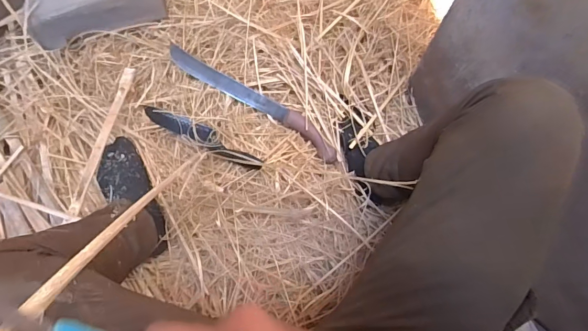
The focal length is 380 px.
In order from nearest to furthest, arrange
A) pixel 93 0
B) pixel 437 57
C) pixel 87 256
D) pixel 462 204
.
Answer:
pixel 87 256 → pixel 462 204 → pixel 437 57 → pixel 93 0

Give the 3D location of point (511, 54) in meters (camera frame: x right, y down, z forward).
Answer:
(0.304, -0.155, 0.533)

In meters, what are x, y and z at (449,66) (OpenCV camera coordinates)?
(0.274, -0.174, 0.674)

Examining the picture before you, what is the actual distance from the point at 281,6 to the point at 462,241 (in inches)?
24.85

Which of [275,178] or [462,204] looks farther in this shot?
[275,178]

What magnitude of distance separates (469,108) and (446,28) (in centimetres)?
28.0

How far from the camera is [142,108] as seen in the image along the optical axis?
0.826 metres

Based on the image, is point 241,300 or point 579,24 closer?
point 579,24

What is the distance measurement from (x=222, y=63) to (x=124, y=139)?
0.264 meters

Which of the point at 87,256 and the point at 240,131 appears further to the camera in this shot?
the point at 240,131

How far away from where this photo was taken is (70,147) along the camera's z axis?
0.812m

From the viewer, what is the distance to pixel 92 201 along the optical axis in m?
0.789

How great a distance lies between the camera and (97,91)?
83.4cm

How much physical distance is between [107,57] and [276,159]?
0.441 meters

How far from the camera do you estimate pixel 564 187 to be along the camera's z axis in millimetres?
390

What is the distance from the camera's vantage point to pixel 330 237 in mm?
743

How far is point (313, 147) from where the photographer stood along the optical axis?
0.782 metres

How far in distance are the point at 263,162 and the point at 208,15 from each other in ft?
1.135

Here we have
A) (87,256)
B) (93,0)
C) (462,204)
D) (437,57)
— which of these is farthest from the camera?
(93,0)

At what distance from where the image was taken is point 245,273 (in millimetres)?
728

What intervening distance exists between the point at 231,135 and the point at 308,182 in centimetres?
18.9

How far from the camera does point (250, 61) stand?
799 mm

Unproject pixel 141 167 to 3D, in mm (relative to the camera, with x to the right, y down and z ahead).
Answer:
(-318, 4, 795)
